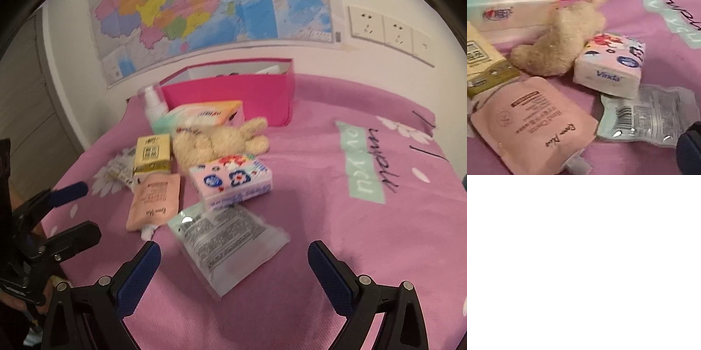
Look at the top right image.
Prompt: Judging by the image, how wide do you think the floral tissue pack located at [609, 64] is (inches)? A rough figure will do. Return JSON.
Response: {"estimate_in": 2}

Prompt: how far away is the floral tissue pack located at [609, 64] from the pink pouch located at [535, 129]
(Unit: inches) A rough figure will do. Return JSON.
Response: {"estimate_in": 3}

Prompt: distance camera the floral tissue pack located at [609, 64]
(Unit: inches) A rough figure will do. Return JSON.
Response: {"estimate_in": 8}

